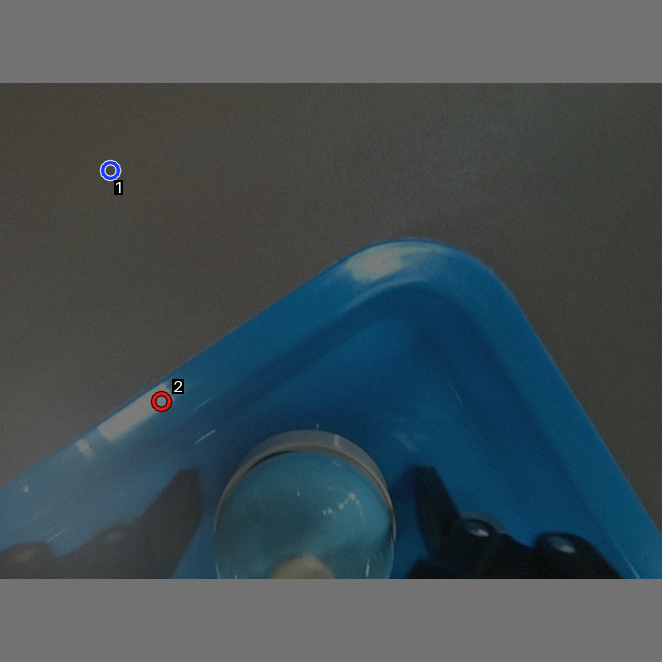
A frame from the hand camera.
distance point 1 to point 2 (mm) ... 89
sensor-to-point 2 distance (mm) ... 116
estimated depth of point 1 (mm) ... 143
